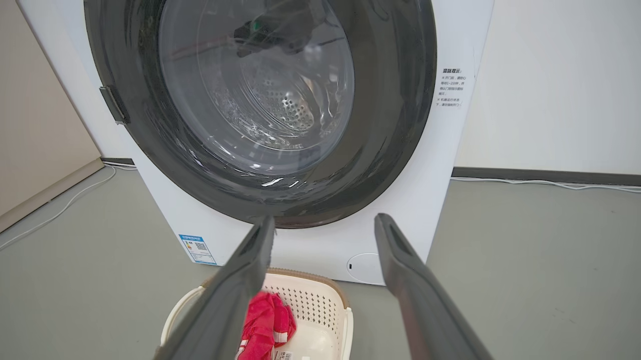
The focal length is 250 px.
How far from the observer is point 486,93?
69.1 centimetres

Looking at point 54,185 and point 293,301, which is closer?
point 293,301

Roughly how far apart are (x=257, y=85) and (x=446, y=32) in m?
0.288

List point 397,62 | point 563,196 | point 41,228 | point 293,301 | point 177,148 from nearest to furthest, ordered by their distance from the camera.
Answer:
point 397,62
point 177,148
point 293,301
point 563,196
point 41,228

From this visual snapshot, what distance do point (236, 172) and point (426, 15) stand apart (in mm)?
368

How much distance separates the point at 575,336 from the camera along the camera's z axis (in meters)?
0.452

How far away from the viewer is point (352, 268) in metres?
0.551

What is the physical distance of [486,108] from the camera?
0.717 metres

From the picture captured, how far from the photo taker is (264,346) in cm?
43.7

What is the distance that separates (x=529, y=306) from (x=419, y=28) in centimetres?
60.5

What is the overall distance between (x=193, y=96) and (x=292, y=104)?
6.76 inches

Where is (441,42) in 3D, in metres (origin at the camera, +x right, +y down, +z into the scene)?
(0.150, -0.168, 0.299)

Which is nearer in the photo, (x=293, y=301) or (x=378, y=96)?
(x=378, y=96)

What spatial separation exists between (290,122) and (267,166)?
8.9 cm

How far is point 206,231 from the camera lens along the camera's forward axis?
583 millimetres

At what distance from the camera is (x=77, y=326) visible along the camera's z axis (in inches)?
23.16

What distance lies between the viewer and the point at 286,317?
50.2 cm

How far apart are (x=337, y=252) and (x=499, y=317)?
0.362 m

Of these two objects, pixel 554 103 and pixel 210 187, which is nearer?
pixel 210 187

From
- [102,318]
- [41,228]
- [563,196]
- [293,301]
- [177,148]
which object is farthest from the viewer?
[41,228]

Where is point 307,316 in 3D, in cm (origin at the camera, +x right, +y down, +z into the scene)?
(-2.6, 29.0, 52.1)

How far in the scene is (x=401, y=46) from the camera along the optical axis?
27.5cm

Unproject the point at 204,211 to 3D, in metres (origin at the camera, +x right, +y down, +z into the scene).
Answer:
(-0.252, 0.070, 0.539)
